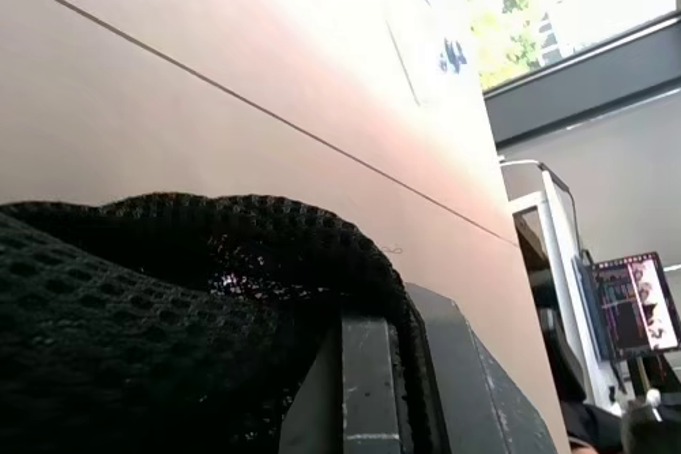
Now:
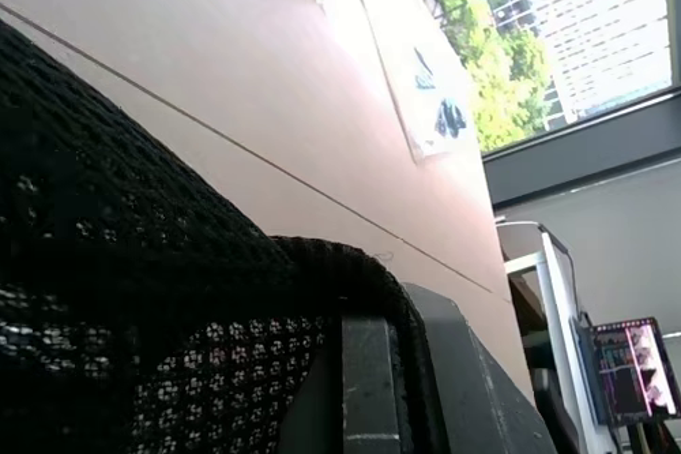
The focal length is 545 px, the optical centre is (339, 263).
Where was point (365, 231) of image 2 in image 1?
[367, 178]
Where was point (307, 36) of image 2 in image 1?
out of view
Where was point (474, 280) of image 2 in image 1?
[481, 224]
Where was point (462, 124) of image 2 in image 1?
[463, 60]
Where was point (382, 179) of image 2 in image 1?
[383, 122]
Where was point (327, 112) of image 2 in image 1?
[322, 51]
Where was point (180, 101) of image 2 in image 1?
[161, 44]
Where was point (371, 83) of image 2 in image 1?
[366, 19]
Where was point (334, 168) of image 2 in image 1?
[333, 113]
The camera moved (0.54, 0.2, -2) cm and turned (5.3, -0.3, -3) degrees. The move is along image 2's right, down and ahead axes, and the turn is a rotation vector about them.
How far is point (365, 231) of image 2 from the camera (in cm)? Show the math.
In image 1: (367, 178)
Lens distortion: small
Without the rotation = (367, 178) rotated by (-5.3, 0.3, 3) degrees = (373, 231)
Shift in x = 373 − 365 = 8 px, too small to triangulate
Depth ≈ 37.3 cm
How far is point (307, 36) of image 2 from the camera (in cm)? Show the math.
In image 1: out of view, so can't triangulate
Depth ≈ 37.2 cm
